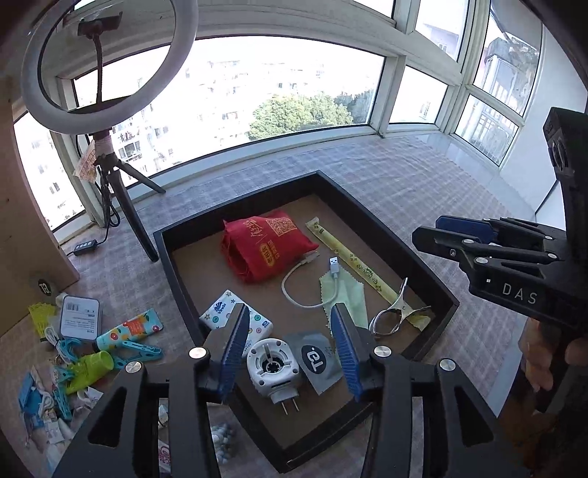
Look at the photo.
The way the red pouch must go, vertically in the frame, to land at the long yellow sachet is down.
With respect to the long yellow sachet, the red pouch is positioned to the left in the frame.
